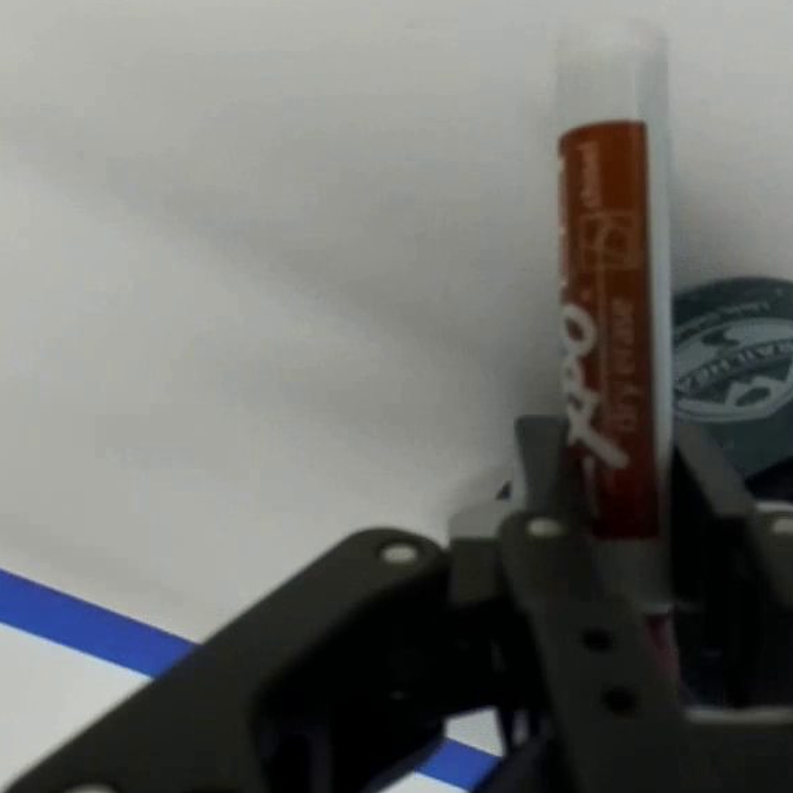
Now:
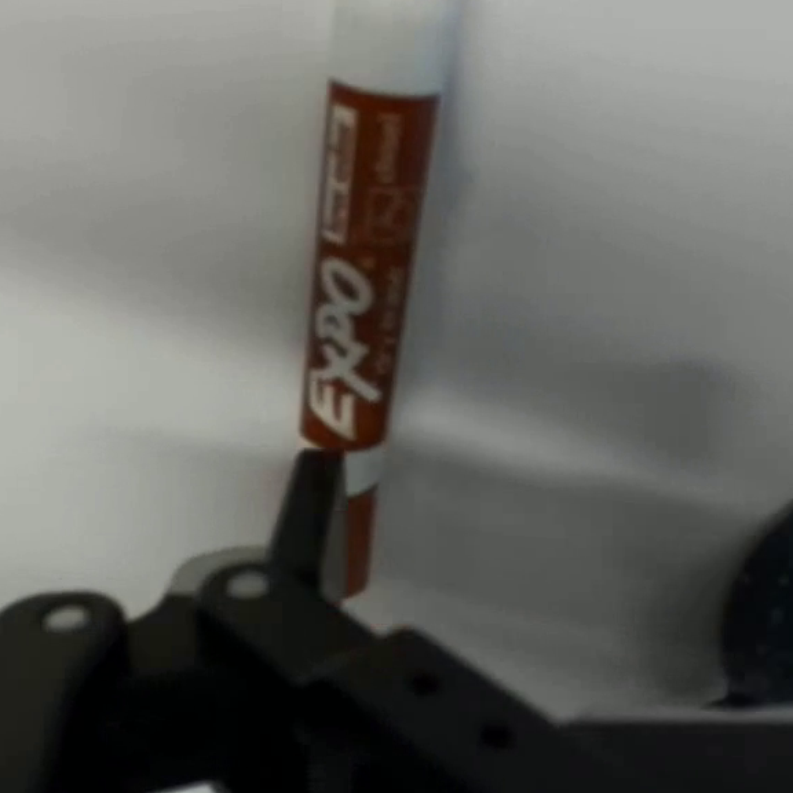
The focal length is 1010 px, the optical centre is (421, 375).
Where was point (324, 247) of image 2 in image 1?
moved
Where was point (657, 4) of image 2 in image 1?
out of view
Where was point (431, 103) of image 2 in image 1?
moved
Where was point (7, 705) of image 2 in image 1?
on the gripper
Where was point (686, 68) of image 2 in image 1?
out of view
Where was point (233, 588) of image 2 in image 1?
on the gripper
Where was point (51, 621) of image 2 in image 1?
on the gripper
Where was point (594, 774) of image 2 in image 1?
on the gripper
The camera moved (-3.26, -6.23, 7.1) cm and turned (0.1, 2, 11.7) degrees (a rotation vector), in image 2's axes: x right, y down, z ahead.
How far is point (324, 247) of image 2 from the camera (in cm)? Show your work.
Same point in image 1: it moved, so can't triangulate
Depth by eye ≈ 16.7 cm
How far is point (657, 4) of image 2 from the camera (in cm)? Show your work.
Same point in image 1: out of view, so can't triangulate
Depth by eye ≈ 16.5 cm
